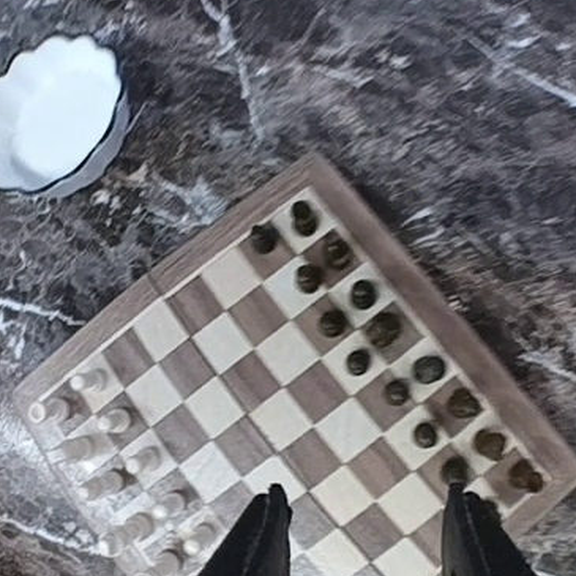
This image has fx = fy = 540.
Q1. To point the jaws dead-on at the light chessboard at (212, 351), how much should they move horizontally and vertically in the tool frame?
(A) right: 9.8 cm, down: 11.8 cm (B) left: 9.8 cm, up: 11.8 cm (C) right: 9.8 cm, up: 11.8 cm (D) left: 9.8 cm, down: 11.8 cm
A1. (D)

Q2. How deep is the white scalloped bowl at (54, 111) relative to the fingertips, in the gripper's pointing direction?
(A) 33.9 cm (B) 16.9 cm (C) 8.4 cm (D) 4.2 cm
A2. (A)

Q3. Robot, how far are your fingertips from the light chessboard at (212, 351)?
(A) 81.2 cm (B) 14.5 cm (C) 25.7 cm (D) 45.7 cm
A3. (C)

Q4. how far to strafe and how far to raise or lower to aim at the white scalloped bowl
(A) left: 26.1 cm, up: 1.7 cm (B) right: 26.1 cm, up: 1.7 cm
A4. (A)

